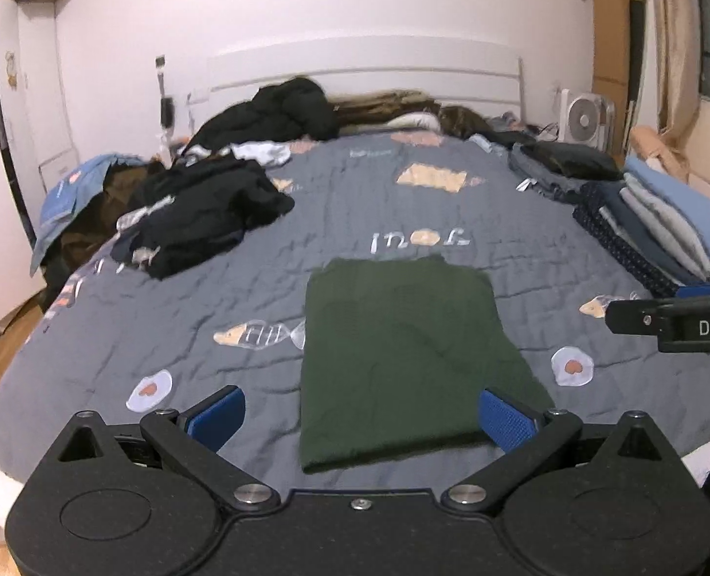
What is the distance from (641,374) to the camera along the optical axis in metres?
0.372

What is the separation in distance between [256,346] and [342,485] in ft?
0.750

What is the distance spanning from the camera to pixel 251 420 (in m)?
0.376

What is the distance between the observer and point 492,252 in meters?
0.649

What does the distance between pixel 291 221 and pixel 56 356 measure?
1.854ft

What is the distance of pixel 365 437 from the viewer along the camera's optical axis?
332mm

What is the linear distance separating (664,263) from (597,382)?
0.297 metres

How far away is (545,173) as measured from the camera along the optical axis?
0.873m

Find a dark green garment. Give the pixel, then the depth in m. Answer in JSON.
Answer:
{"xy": [401, 350], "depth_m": 0.415}

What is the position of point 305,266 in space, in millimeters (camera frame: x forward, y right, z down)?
(634, -86, -37)

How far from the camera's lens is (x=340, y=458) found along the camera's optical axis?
32.2 centimetres

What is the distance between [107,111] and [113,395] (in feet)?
7.165

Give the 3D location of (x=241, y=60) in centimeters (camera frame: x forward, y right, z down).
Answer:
(160.6, -60.5, -121.0)

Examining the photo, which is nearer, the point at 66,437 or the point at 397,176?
the point at 66,437

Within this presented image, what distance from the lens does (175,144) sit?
1.782 metres

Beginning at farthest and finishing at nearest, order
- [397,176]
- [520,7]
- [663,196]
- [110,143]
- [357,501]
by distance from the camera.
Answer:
[110,143] → [520,7] → [397,176] → [663,196] → [357,501]

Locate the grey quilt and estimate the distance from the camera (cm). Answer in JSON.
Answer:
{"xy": [156, 330], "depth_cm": 50.8}

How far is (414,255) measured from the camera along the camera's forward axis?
649mm

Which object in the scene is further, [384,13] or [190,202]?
[384,13]
